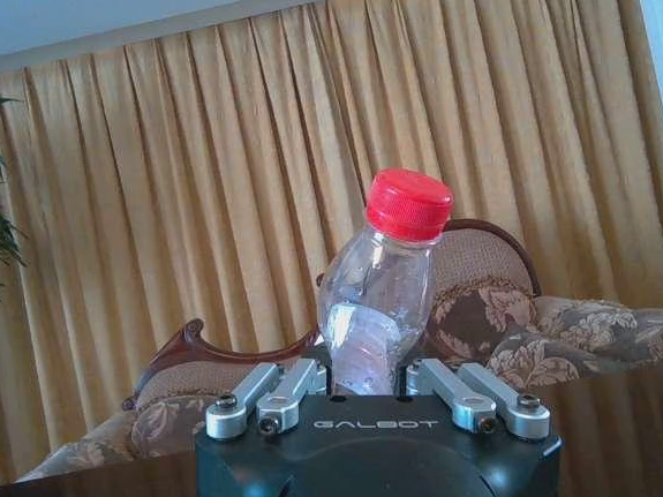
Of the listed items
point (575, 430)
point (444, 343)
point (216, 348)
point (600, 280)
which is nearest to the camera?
point (575, 430)

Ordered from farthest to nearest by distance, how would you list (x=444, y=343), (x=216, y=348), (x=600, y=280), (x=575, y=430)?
(x=600, y=280) > (x=216, y=348) > (x=444, y=343) > (x=575, y=430)

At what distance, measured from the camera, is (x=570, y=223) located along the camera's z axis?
89.44 inches

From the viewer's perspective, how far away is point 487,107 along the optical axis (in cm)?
229.5

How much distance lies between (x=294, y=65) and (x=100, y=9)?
890 mm

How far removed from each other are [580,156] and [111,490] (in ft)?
7.81

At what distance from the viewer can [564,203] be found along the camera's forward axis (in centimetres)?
228.2

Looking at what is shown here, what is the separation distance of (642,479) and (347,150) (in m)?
2.06

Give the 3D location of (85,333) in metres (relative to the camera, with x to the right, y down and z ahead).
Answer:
(-1.296, 0.451, 2.387)

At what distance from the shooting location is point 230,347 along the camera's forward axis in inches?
91.51

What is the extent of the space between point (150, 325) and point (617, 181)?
2538 mm

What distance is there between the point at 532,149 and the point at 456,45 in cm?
66.7

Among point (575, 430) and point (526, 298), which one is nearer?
point (575, 430)

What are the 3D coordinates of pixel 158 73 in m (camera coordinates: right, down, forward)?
(-0.905, -0.919, 2.372)

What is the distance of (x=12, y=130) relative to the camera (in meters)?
2.41

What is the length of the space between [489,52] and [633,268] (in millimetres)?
1330

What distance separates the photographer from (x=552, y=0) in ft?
7.51

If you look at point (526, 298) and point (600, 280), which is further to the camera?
point (600, 280)

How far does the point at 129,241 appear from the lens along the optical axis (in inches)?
93.83

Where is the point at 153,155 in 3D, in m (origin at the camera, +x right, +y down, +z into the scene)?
(-0.932, -0.491, 2.383)

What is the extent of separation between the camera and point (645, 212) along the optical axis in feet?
7.34

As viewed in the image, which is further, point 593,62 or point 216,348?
point 593,62

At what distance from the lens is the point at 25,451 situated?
2.38 m
